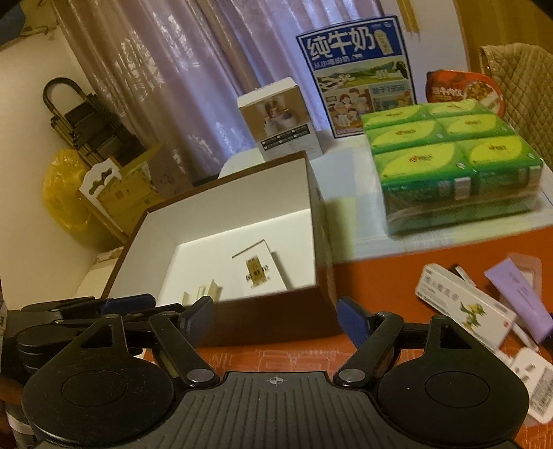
Query: I'd like the distance from the camera to the spot at pixel (323, 91).
Result: 52.4 centimeters
Query: is the spot at pixel (311, 142) more distant from the lens than the spot at pixel (425, 129)
(yes/no)
Result: yes
Query: Is the spot at pixel (195, 77) more than 80 centimeters from where the picture was taken? (yes/no)
Result: yes
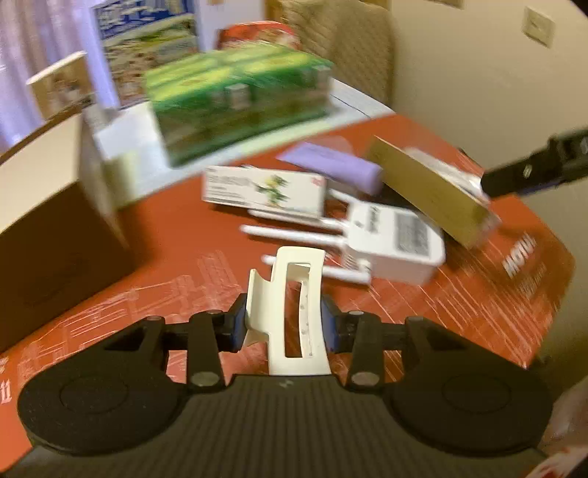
Query: I'd like the distance from the camera to the spot at pixel (114, 37).
Result: 38.8 centimeters
Query: is the spot at pixel (486, 101) more distant from the lens than the spot at pixel (206, 200)
(yes/no)
Result: yes
Query: Is the spot at pixel (384, 116) more than 20 centimeters from where the picture was taken? (yes/no)
Result: yes
